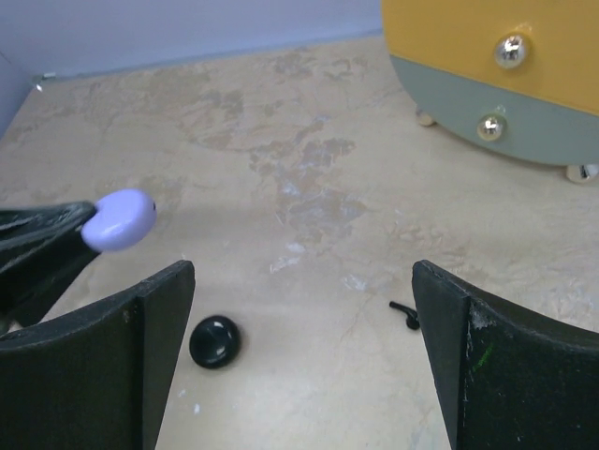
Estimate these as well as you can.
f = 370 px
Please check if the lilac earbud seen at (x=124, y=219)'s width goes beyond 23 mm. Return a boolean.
true
